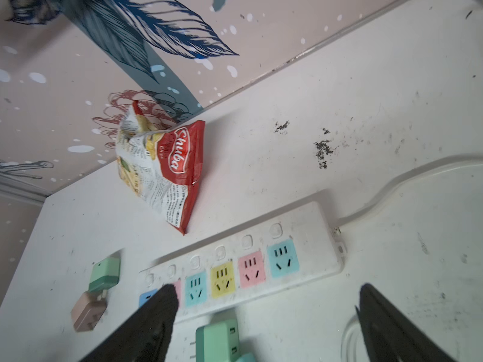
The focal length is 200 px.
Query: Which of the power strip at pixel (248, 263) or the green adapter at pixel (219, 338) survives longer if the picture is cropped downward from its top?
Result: the green adapter
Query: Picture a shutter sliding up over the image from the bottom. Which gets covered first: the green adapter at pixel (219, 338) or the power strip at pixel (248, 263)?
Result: the green adapter
